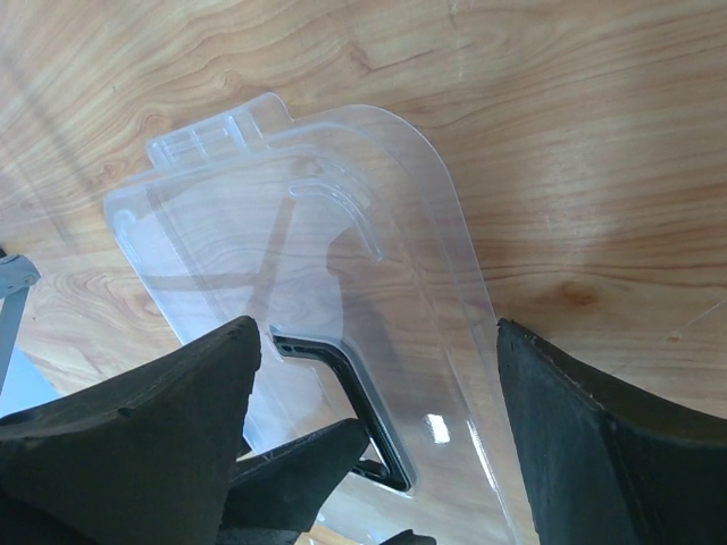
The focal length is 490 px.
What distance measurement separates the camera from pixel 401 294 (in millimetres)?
167

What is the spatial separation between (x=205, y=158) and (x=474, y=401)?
0.137 metres

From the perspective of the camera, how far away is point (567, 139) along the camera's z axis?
0.343 feet

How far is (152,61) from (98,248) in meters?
0.176

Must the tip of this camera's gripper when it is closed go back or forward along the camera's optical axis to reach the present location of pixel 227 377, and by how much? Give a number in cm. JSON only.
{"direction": "back", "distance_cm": 2.7}

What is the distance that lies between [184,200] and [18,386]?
0.793 m

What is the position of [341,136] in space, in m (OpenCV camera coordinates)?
(-0.006, -0.040, 0.143)

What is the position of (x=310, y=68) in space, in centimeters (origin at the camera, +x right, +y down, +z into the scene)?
(-1.4, -5.7, 13.7)

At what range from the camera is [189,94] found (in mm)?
177

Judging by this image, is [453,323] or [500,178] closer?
[500,178]

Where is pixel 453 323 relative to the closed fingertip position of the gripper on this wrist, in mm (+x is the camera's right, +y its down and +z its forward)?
(24, -1, 10)

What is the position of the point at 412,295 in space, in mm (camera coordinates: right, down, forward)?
(17, 8, 163)

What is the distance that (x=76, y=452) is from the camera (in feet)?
0.226

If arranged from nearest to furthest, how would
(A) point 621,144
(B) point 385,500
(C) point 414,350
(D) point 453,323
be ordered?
(A) point 621,144, (D) point 453,323, (C) point 414,350, (B) point 385,500

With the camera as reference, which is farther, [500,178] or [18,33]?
[18,33]

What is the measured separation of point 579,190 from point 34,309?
58.2cm

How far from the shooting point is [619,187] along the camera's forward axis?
0.339 feet

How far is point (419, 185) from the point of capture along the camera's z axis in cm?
13.7

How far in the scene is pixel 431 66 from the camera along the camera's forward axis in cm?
11.5

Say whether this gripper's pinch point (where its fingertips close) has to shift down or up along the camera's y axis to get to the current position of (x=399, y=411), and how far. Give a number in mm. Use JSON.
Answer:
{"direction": "down", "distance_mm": 43}

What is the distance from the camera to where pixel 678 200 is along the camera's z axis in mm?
97

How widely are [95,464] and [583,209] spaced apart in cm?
10.7

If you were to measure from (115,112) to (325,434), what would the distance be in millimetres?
160

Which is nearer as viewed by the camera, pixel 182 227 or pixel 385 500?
pixel 182 227

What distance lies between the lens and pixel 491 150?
0.117m

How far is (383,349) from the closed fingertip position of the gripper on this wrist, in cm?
4.3

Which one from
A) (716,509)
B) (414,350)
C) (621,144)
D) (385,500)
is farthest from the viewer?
(385,500)
